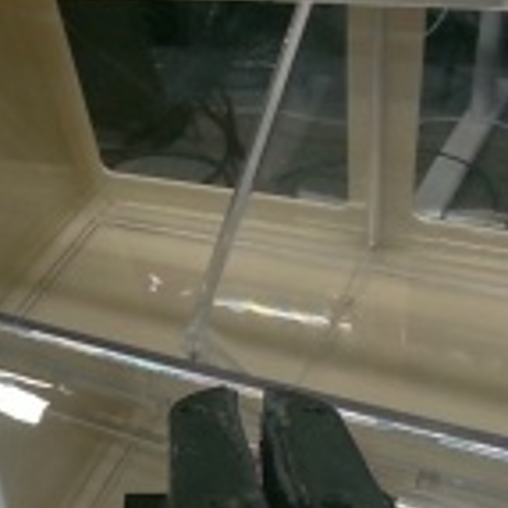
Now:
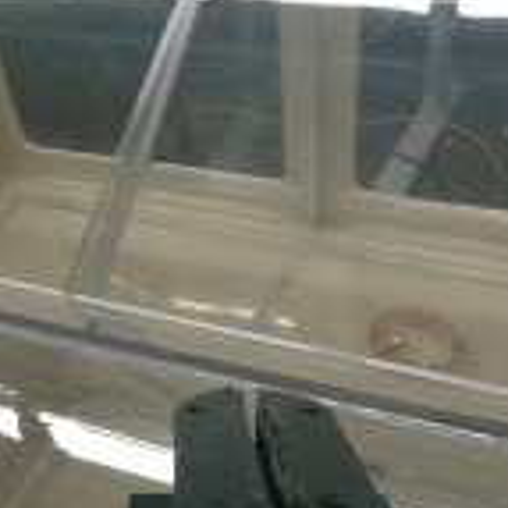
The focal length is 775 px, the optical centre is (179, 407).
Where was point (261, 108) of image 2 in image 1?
[326, 140]
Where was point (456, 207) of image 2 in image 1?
out of view
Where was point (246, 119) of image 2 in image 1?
[312, 150]
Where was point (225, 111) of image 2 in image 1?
[292, 143]
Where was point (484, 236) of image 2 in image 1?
out of view
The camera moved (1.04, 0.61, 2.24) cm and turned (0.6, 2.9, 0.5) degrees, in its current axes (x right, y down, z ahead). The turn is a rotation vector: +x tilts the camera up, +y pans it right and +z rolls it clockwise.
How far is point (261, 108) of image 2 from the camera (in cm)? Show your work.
Same point in image 1: (326, 140)
Lens distortion: small
Without the rotation = (326, 140) rotated by (-0.6, -2.9, -0.5) degrees = (283, 150)
Shift in y = 150 - 108 = 42 px
Pixels from centre = 150 - 407 = -257 px
Depth = (focal length · move down - pixels from centre · move ahead) / shift = (775 · 0.61 - (-257) · 2.24) / 42 = (472.75 - (-575.68)) / 42 = 1048.43 / 42 = 25.0 cm
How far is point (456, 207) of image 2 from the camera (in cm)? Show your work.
Same point in image 1: out of view, so can't triangulate
Estimated depth ≈ 24.2 cm
